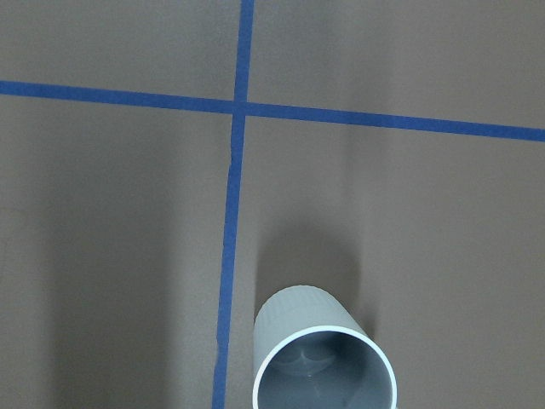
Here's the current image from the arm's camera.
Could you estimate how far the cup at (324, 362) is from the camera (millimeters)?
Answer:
Looks like 313 mm.
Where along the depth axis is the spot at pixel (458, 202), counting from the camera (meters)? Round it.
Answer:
0.32 m or so.
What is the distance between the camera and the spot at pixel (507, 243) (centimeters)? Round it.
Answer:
Somewhere near 32 cm.
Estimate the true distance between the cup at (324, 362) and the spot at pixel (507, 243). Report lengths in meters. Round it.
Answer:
roughly 0.18 m
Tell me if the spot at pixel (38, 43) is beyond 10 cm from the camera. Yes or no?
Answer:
yes
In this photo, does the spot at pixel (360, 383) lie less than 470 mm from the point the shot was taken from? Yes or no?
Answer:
yes
